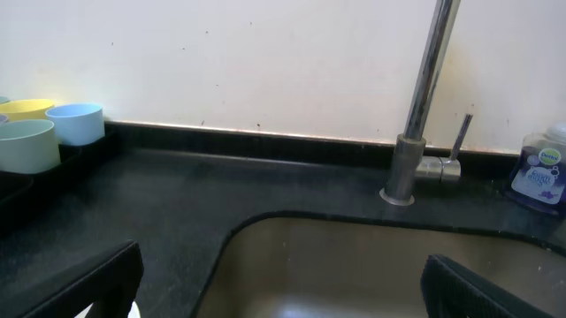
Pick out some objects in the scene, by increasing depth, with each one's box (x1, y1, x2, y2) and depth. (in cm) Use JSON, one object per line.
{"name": "black tray", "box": [0, 131, 120, 236], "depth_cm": 32.9}
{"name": "light green cup", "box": [0, 119, 60, 174], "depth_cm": 36.6}
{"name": "sink basin", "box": [196, 218, 566, 318], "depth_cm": 37.0}
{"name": "metal faucet", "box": [379, 0, 472, 206], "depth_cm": 38.1}
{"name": "purple soap bottle", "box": [505, 123, 566, 217], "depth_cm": 40.5}
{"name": "blue cup", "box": [45, 103, 104, 146], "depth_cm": 43.8}
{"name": "yellow cup", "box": [0, 99, 54, 122], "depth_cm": 48.5}

